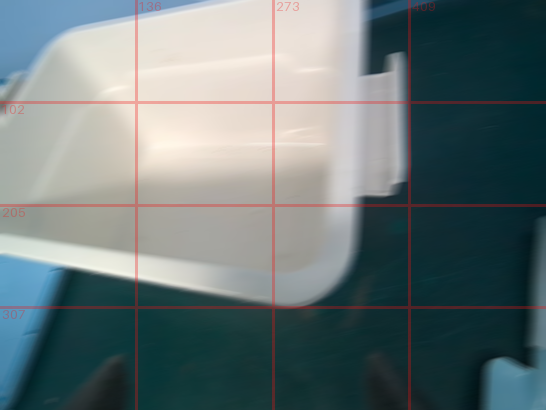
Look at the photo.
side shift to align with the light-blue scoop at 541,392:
22.3 cm to the right
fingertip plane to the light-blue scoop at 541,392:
6.8 cm
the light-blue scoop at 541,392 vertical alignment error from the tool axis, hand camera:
12.7 cm down
